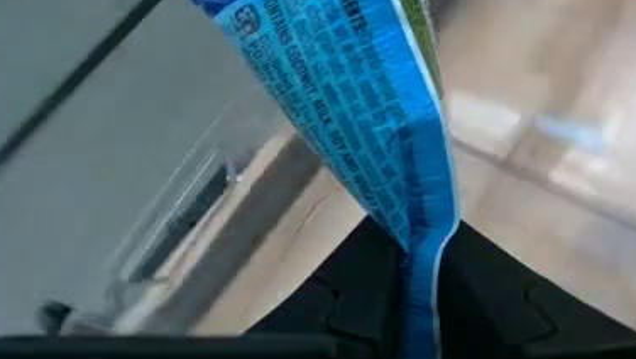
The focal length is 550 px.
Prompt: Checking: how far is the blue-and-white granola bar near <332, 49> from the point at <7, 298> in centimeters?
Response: 167.7 centimetres

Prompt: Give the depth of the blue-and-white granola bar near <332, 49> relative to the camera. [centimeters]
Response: 7.8 centimetres

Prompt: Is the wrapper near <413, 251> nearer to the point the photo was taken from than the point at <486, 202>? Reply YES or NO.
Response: YES

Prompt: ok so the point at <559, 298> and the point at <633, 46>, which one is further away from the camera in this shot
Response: the point at <633, 46>

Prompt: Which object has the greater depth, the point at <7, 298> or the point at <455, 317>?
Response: the point at <7, 298>

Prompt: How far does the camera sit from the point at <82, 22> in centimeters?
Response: 187.1 centimetres

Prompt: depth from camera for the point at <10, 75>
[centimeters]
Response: 187.8 centimetres

